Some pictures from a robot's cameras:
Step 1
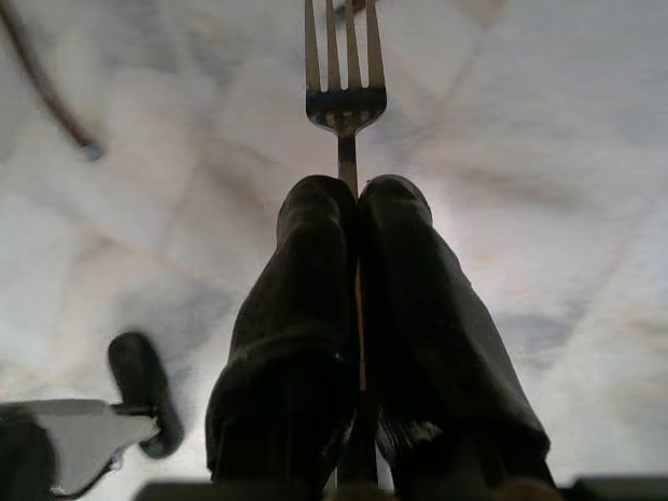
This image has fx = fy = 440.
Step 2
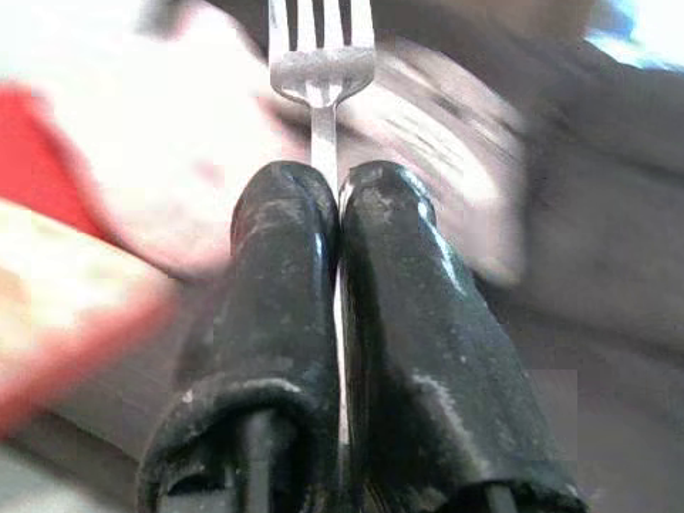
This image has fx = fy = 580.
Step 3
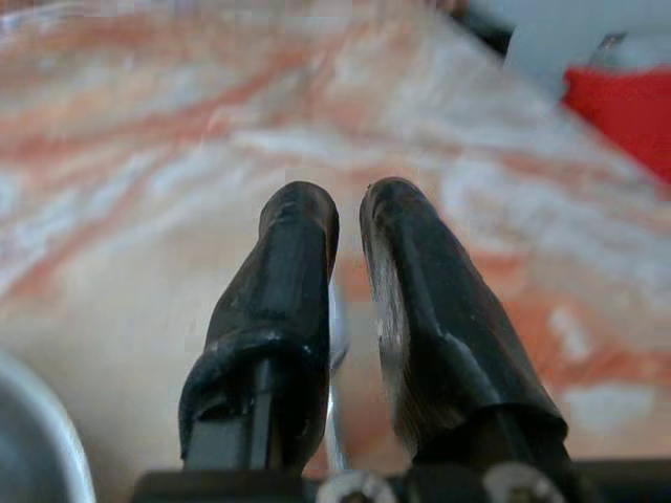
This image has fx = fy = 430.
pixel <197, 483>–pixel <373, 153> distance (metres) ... 0.230
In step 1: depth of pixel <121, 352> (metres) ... 0.594
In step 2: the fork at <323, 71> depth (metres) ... 0.119
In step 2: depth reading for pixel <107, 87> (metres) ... 0.881
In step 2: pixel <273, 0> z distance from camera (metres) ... 0.127
